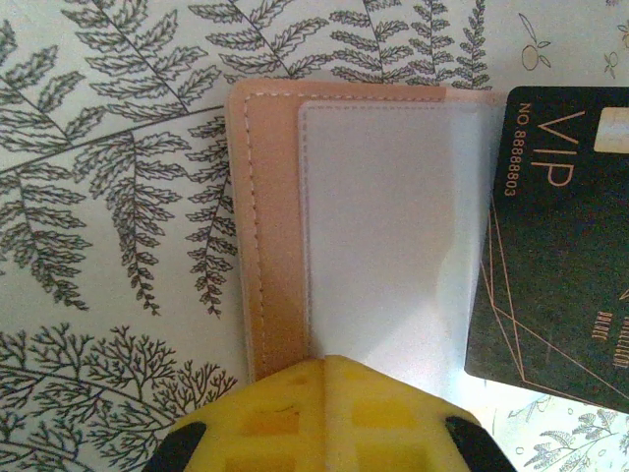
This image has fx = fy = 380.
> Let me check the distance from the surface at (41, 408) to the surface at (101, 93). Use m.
about 0.059 metres
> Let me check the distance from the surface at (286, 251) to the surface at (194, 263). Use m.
about 0.020 metres
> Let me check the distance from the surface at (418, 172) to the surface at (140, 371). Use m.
about 0.079 metres
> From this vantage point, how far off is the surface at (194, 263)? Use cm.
about 8.0 centimetres
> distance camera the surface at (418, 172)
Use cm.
about 9.9 centimetres
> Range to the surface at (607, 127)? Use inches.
about 3.7 inches
